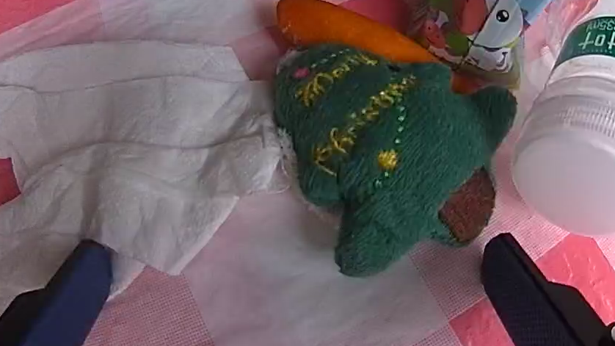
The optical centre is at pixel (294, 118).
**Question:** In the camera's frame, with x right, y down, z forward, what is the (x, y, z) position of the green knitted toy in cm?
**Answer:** (2.3, 0.7, 10.1)

